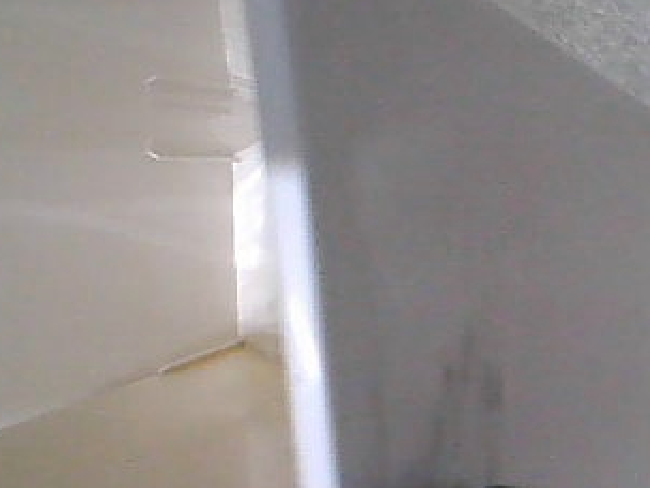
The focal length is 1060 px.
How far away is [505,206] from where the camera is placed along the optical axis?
0.436 feet

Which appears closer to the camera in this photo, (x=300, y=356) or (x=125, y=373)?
(x=300, y=356)

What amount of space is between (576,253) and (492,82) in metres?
0.067

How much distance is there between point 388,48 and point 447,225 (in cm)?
2.1

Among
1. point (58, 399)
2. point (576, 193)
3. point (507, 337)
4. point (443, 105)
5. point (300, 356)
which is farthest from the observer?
point (58, 399)

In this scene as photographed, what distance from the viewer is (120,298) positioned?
26.62 inches

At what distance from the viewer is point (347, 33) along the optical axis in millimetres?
91

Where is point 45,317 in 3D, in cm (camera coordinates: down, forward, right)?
(4.3, 62.9, -16.1)

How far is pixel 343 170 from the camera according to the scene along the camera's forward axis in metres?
0.088

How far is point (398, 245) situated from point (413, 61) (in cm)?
1.9

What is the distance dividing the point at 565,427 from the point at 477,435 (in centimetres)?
5.8

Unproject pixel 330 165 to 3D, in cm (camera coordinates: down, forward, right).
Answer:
(-0.6, 8.6, 0.0)

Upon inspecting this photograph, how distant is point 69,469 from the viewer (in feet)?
1.903

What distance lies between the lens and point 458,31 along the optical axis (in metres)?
0.113

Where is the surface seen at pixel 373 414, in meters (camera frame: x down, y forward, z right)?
(0.015, 0.090, 0.004)

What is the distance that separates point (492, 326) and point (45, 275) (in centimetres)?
50.9

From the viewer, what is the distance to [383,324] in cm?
9.3

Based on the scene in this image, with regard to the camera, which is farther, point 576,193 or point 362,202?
point 576,193

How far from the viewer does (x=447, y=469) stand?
0.108 metres

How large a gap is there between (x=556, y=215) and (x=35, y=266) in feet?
1.582

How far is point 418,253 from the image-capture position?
0.102 m

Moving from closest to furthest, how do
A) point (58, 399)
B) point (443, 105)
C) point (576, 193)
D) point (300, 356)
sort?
point (300, 356) → point (443, 105) → point (576, 193) → point (58, 399)
